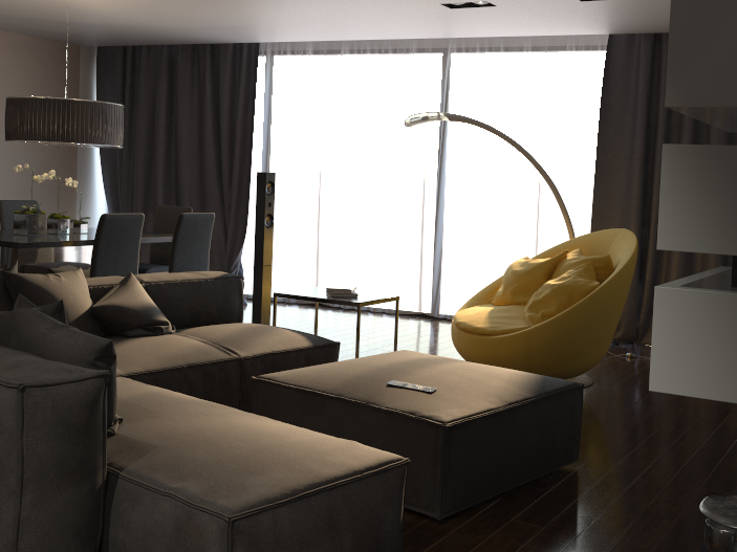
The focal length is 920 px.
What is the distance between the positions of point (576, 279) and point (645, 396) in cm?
85

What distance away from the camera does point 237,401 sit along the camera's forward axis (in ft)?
14.4

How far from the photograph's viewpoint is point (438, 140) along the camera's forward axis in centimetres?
843

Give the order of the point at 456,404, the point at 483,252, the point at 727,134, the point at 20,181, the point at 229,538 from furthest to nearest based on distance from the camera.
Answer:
the point at 20,181, the point at 483,252, the point at 727,134, the point at 456,404, the point at 229,538

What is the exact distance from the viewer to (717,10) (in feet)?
3.58

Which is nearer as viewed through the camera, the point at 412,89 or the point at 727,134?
the point at 727,134

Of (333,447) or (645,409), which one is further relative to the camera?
(645,409)

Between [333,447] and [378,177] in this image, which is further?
[378,177]

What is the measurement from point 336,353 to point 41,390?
2.51 m

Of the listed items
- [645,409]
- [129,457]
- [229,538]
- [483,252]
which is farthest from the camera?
[483,252]

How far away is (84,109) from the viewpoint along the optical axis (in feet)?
21.1

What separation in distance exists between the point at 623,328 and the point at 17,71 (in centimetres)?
609

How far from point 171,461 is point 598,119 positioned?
5.94m

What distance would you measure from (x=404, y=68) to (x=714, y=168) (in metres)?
7.62

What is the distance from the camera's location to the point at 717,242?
1.11 meters

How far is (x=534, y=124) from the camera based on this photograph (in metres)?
8.01

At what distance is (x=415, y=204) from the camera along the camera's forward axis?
853cm

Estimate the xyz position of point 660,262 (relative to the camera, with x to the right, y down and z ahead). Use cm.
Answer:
(237, -11, 736)

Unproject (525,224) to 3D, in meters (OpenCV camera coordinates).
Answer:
(1.40, -0.46, 8.11)

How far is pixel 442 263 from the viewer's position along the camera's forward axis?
27.7ft

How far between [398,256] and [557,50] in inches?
93.5

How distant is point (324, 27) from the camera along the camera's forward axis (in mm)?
7584

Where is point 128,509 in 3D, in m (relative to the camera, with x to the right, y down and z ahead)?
(-0.66, 0.65, 2.63)
